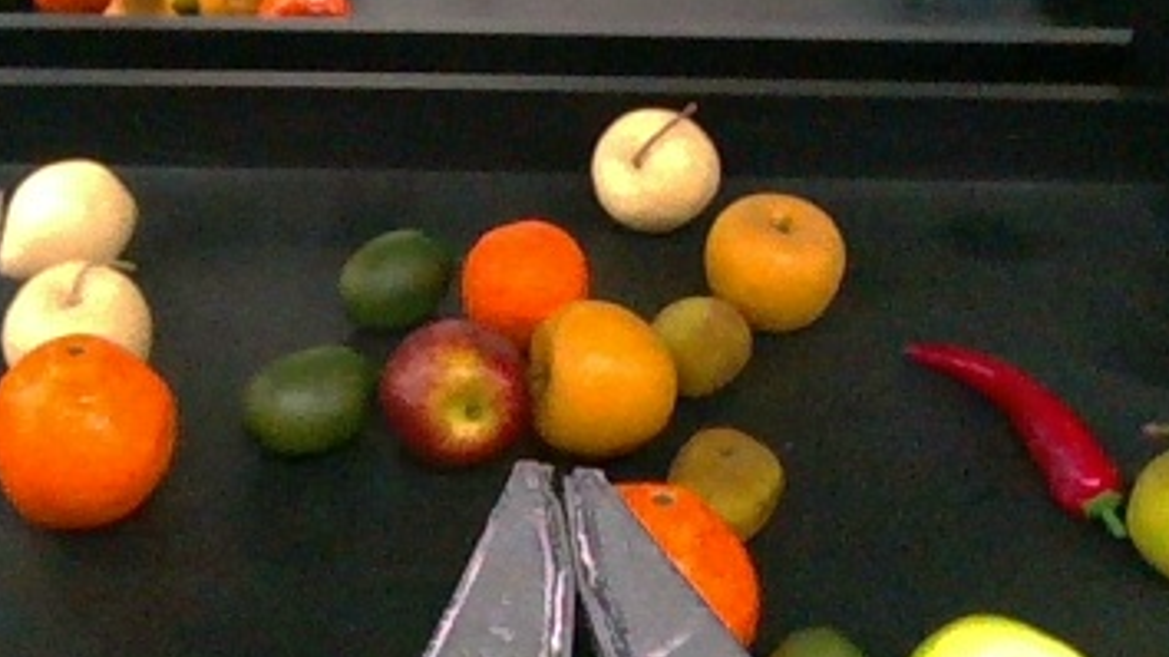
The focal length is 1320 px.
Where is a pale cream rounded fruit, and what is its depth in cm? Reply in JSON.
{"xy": [655, 163], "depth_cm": 89.7}
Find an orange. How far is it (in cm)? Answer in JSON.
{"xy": [84, 417], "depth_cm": 64.4}
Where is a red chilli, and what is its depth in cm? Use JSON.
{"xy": [1081, 477], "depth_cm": 68.1}
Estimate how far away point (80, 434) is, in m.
0.642
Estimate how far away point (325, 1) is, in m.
1.159
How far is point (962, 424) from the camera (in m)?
0.751
